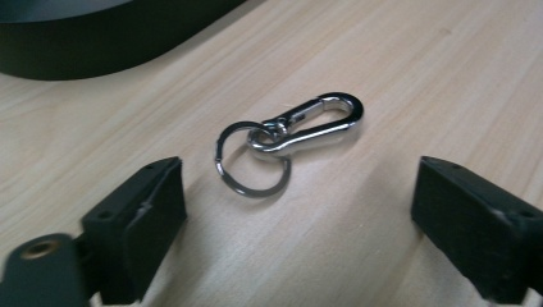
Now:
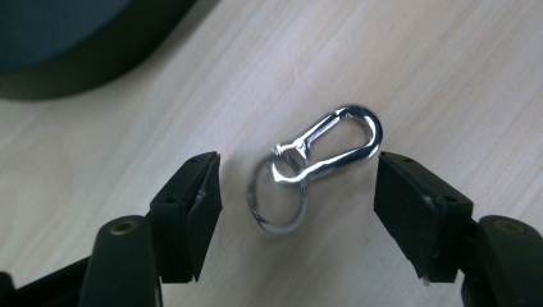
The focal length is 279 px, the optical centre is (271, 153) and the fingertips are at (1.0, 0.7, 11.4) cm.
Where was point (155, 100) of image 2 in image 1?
[155, 86]
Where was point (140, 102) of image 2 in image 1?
[141, 87]
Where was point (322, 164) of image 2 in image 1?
[302, 136]
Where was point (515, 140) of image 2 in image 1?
[500, 138]
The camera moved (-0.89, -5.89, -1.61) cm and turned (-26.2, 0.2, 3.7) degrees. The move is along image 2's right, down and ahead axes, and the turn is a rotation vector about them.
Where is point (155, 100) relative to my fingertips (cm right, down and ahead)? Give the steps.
Same point in image 1: (155, 86)
Lens distortion: small
With the camera's turn undone = (155, 86) rotated by (26.2, -0.2, -3.7) degrees = (114, -68)
Disparity in y = -68 − 100 = -168 px
Pixels from centre = -68 − 153 = -221 px
Depth = (focal length × move down − pixels from centre × move ahead) ÷ disparity = (279 × (-5.89) − (-221) × (-1.61)) ÷ (-168) = (-1643.31 − 355.81) ÷ (-168) = -1999.12 ÷ (-168) = 11.9 cm
Right of the camera = (x − centre x) × depth ÷ focal length = (155 − 271) × 11.9 ÷ 279 = -4.9 cm
Down from the camera = (y − centre y) × depth ÷ focal length = (100 − 153) × 11.9 ÷ 279 = -2.3 cm
From the fingertips = (right, down, depth) − fingertips = (-4.9, -2.3, 11.9) − (1.0, 0.7, 11.4) = (-5.9, -3.0, 0.5) cm
Between the fingers? no
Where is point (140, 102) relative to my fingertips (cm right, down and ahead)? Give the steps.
Same point in image 1: (141, 87)
Lens distortion: small
With the camera's turn undone = (141, 87) rotated by (26.2, -0.2, -3.7) degrees = (97, -65)
Disparity in y = -65 − 102 = -167 px
Pixels from centre = -65 − 153 = -218 px
Depth = (focal length × move down − pixels from centre × move ahead) ÷ disparity = (279 × (-5.89) − (-218) × (-1.61)) ÷ (-167) = (-1643.31 − 350.98) ÷ (-167) = -1994.29 ÷ (-167) = 11.9 cm
Right of the camera = (x − centre x) × depth ÷ focal length = (140 − 271) × 11.9 ÷ 279 = -5.6 cm
Down from the camera = (y − centre y) × depth ÷ focal length = (102 − 153) × 11.9 ÷ 279 = -2.2 cm
From the fingertips = (right, down, depth) − fingertips = (-5.6, -2.2, 11.9) − (1.0, 0.7, 11.4) = (-6.6, -2.9, 0.5) cm
Between the fingers? no
